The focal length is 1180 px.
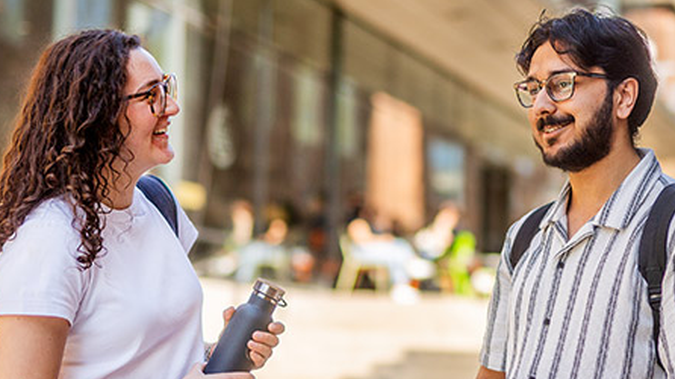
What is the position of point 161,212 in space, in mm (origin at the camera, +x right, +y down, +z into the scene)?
(-334, 46, 2270)

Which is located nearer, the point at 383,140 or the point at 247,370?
the point at 247,370

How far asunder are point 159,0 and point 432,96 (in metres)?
10.7

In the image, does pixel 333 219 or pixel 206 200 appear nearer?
pixel 206 200

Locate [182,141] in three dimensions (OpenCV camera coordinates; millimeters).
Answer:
(-2057, -628, 15923)

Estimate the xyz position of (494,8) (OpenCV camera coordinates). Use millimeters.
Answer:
(2693, -3101, 20247)

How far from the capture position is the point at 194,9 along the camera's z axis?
16478mm

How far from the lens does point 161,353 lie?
2.08 metres

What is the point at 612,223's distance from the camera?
2.10 m

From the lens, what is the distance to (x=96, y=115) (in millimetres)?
2052

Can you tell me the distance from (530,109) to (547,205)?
10.6 inches

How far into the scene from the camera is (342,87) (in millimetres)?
21114

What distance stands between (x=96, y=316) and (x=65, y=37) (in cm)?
53

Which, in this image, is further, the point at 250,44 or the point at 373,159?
the point at 373,159

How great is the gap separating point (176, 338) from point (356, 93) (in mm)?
19711

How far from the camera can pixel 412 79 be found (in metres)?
24.2

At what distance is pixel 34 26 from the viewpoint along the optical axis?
12.9m

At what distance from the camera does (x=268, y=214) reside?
18519 millimetres

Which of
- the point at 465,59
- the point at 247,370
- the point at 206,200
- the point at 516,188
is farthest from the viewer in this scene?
the point at 516,188

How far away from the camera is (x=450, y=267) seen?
20.6 m

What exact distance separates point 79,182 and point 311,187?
17.9 meters

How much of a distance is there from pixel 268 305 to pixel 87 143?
42cm

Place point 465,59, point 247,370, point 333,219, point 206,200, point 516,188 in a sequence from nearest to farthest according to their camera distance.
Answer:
point 247,370, point 206,200, point 333,219, point 465,59, point 516,188
